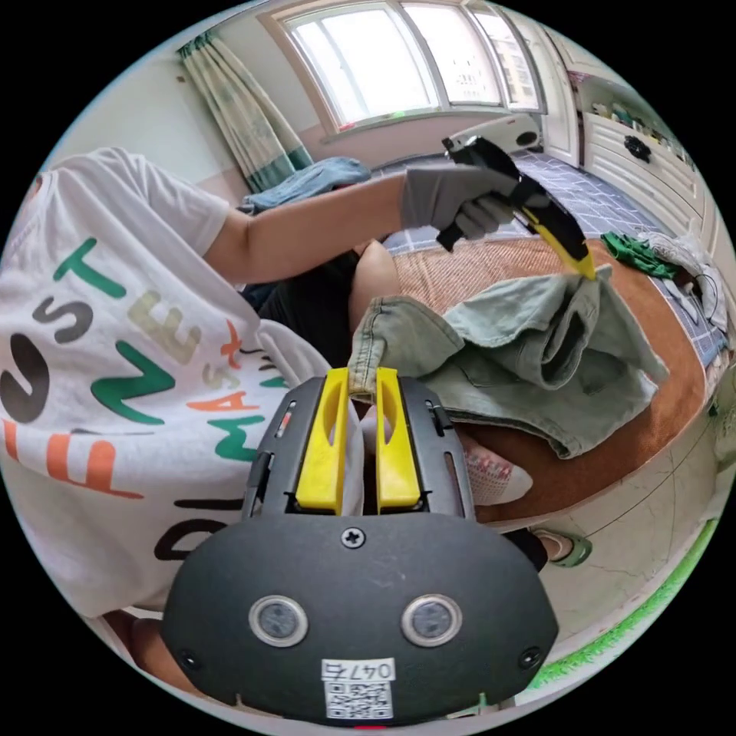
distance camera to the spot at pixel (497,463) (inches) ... 13
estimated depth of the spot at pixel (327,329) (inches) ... 19
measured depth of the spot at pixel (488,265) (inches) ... 25
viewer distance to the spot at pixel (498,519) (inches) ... 14
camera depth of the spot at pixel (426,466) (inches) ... 3
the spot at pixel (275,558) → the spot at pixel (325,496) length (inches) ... 1
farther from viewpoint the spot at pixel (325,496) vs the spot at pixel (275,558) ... spot at pixel (325,496)
